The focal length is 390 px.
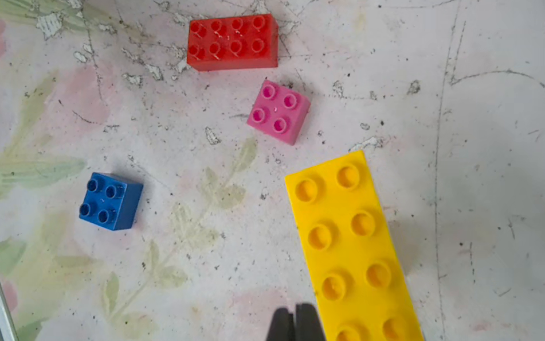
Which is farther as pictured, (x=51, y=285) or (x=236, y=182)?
(x=51, y=285)

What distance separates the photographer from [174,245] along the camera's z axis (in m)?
0.289

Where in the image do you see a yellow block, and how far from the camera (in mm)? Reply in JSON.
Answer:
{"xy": [354, 256], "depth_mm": 141}

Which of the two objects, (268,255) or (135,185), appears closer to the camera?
(268,255)

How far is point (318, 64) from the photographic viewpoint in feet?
0.875

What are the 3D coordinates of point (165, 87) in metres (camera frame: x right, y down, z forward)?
(-0.083, -0.062, 0.300)

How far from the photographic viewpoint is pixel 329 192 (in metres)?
0.145

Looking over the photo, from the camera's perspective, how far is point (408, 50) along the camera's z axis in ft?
0.819

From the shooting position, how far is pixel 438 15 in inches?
9.65

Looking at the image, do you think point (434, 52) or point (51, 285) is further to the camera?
point (51, 285)

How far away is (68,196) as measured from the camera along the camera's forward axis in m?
0.317

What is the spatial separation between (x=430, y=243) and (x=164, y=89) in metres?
0.215

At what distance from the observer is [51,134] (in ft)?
1.070

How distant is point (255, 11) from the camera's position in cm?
28.3

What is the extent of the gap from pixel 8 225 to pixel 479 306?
350 millimetres

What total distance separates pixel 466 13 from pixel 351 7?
77 mm

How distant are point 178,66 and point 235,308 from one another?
170 millimetres

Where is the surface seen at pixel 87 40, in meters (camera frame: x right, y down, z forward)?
(-0.157, -0.105, 0.323)
